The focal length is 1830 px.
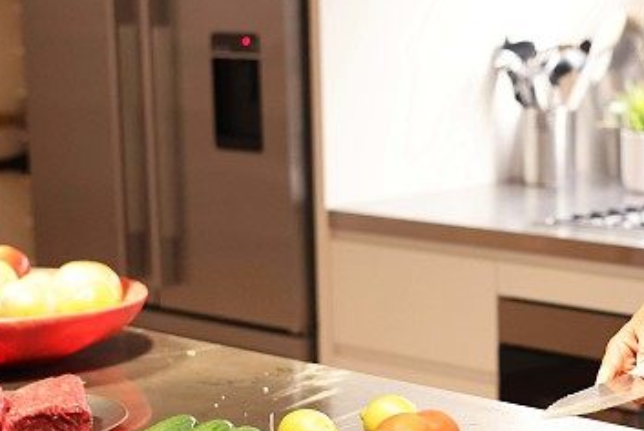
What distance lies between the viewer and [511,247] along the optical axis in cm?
354

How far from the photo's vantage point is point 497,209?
3858 millimetres

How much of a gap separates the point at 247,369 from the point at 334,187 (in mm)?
1466

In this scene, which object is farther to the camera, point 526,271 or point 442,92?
point 442,92

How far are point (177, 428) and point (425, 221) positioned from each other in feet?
5.69

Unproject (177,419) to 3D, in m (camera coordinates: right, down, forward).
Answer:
(-0.16, 0.23, 2.05)

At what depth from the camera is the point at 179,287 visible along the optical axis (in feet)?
13.7

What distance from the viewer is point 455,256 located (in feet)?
12.0

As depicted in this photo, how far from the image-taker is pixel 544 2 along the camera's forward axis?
14.1 feet

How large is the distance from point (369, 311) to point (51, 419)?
184 centimetres

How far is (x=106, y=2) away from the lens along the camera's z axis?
4.23 metres

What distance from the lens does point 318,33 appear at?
3.84 meters

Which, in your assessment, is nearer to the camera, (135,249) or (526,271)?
(526,271)

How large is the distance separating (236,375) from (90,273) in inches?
10.2

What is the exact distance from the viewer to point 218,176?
405 cm

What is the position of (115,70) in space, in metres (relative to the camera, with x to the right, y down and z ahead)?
(-0.47, -0.33, 4.24)

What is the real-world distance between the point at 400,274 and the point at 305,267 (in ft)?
0.86

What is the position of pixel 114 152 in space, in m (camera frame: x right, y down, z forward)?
(-0.48, -0.15, 4.27)

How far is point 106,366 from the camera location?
2.52m

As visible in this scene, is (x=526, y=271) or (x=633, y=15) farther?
(x=633, y=15)

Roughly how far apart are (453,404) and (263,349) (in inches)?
71.3
